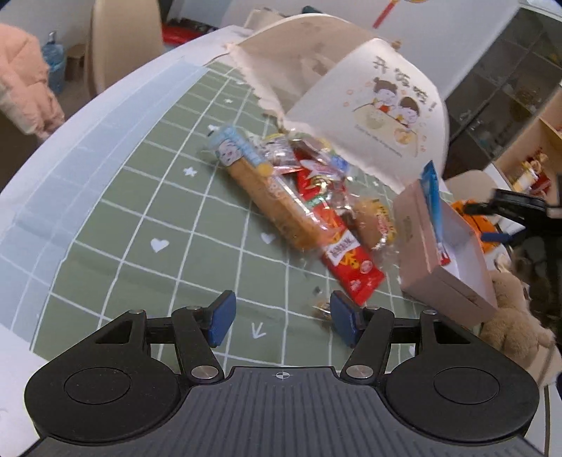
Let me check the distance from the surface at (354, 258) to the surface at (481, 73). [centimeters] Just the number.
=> 210.2
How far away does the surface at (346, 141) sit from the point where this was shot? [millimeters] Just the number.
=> 451
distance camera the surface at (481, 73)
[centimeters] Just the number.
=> 126.4
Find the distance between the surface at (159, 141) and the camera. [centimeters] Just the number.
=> 26.9
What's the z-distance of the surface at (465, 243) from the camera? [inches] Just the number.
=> 17.9
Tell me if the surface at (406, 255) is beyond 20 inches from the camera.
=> No
